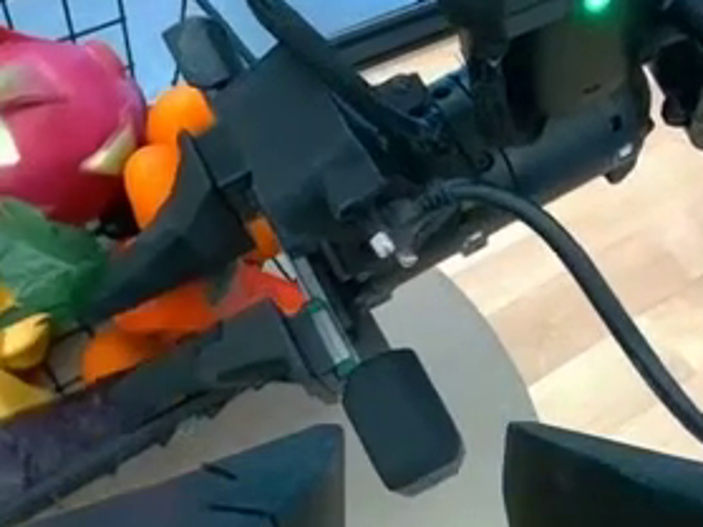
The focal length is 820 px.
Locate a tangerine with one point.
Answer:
(172,117)

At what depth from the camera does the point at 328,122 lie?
0.765 ft

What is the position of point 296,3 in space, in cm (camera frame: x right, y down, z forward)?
(-3.9, -18.1, 58.8)

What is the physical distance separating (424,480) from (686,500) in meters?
0.183

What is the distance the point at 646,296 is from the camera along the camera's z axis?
511mm

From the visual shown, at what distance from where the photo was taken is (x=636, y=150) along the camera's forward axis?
28.1 cm

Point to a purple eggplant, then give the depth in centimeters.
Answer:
(36,455), 29.8 centimeters

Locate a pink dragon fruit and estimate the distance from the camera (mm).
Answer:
(36, 122), 335 mm

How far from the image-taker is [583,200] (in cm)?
54.3

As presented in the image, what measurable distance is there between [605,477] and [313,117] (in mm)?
174

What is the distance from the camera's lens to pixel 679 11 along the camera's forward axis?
0.242 meters

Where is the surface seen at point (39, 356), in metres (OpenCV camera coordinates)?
(-0.153, 0.046, 0.396)

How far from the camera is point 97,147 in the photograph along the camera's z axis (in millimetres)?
347

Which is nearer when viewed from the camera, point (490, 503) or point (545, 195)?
point (545, 195)

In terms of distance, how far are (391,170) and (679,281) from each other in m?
0.350

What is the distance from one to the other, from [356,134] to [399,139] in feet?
0.049

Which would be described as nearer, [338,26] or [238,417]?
[238,417]

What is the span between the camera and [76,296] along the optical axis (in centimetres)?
32.6

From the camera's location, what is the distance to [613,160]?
0.280 m

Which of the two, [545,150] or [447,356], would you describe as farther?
[447,356]
